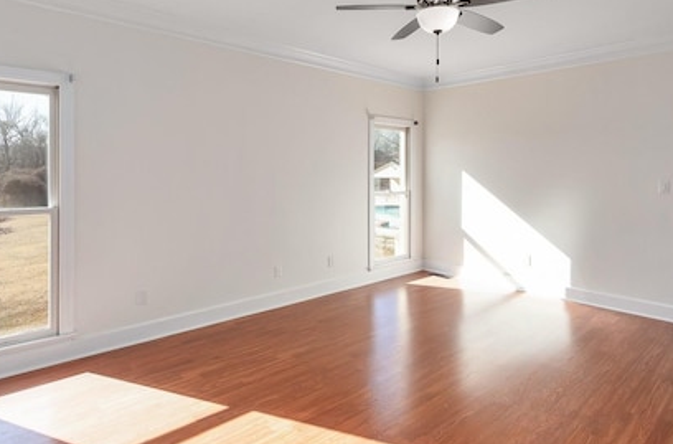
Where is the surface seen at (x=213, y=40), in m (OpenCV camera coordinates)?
(-1.14, -1.71, 4.36)

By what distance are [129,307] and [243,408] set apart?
164 centimetres

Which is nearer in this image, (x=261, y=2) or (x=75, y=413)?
(x=75, y=413)

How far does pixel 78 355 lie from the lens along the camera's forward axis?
3871 millimetres

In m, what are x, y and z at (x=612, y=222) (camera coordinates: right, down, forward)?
(2.92, 0.00, 4.73)

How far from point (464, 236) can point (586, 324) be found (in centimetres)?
210

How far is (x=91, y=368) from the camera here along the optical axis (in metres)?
3.68

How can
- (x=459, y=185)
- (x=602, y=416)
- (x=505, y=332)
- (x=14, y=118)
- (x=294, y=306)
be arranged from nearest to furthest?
(x=602, y=416), (x=14, y=118), (x=505, y=332), (x=294, y=306), (x=459, y=185)

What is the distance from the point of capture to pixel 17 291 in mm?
3629

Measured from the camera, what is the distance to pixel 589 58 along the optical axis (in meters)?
4.67

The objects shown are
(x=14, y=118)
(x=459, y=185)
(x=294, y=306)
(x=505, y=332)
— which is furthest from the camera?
(x=459, y=185)

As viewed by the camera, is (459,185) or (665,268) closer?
(665,268)

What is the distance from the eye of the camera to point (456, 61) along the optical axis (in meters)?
5.33

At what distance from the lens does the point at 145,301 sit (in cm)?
421

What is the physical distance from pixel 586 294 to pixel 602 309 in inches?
9.2

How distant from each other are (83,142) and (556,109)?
4.68 metres

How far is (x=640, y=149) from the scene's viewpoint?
4.44 metres

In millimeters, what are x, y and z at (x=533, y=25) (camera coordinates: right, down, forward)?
(1777, -1763, 3930)

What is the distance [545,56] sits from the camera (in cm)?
494

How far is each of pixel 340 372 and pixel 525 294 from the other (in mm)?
2938

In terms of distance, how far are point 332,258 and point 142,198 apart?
2.29 meters

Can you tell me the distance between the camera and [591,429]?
2628mm

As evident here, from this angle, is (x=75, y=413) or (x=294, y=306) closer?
(x=75, y=413)
